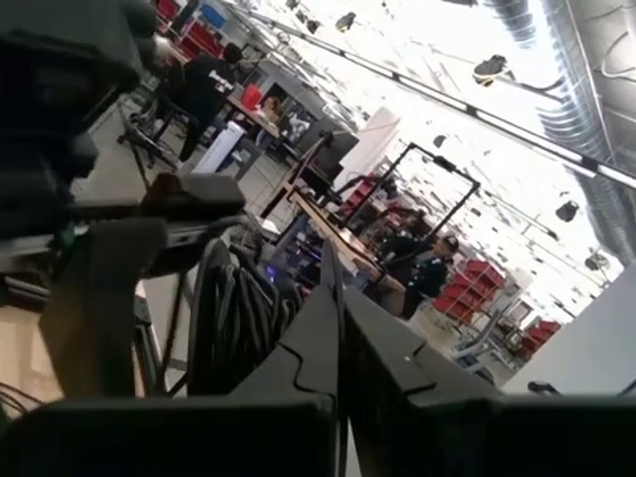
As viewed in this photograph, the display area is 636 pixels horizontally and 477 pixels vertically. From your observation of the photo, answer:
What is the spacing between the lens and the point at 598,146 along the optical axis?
3.79 metres

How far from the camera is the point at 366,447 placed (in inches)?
3.04

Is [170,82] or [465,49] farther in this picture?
[465,49]

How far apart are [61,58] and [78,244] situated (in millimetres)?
54

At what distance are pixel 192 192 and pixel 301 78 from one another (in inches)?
207.41

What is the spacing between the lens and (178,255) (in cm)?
19.3

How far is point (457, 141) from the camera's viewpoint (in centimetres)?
475.4

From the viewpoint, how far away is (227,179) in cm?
18.3

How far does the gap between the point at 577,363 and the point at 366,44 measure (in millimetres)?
4078

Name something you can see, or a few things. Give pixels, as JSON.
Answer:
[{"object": "wound cord", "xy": [224, 312]}]

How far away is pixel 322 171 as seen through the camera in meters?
3.85

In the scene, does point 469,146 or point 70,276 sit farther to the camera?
point 469,146

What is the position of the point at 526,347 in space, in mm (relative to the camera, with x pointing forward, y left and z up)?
(4643, -2196, -1155)

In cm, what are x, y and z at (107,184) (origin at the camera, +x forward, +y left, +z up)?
(301.4, 153.1, 39.0)

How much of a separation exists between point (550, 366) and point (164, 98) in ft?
14.65

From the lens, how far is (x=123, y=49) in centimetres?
11.1

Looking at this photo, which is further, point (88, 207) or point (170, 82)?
point (170, 82)

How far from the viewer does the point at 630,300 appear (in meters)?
4.36
